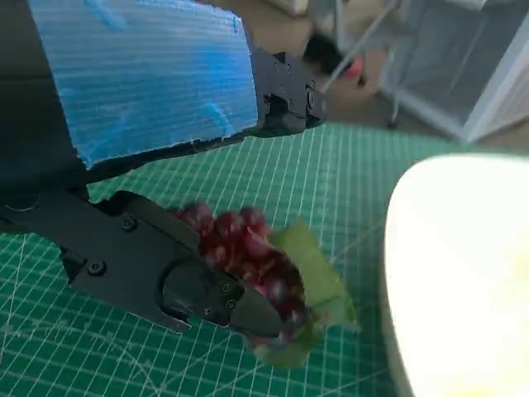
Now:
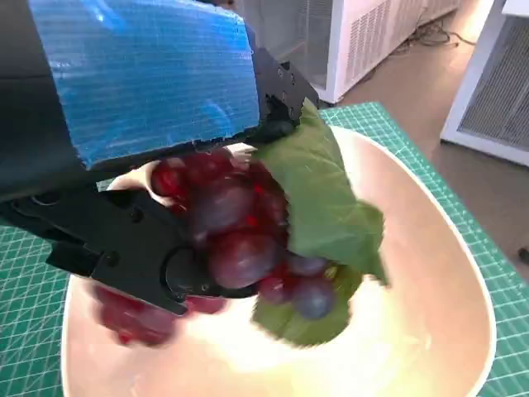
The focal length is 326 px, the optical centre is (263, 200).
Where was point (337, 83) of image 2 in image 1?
[488, 119]
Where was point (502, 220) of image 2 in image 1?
out of view
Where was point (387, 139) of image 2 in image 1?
out of view
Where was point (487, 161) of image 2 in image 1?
out of view
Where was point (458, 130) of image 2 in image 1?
out of view
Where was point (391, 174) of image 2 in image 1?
out of view
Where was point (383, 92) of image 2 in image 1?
out of view
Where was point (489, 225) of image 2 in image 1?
out of view
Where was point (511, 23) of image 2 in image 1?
out of view
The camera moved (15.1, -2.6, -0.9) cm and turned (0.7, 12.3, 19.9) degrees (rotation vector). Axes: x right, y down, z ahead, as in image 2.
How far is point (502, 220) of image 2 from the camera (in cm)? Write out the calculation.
Match in image 1: out of view, so can't triangulate
Depth by eye ~ 124.4 cm
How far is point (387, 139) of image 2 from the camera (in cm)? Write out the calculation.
Match in image 1: out of view, so can't triangulate
Depth by eye ~ 35.8 cm
